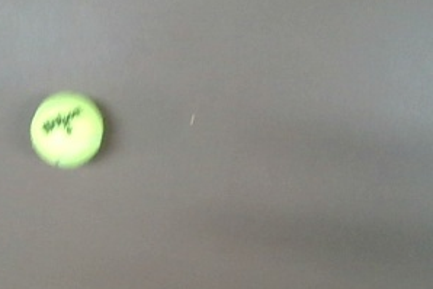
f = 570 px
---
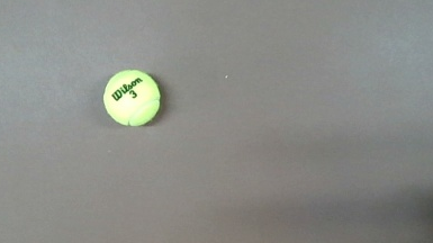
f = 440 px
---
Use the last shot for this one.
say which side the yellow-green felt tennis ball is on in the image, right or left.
Left.
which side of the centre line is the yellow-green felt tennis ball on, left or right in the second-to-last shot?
Left.
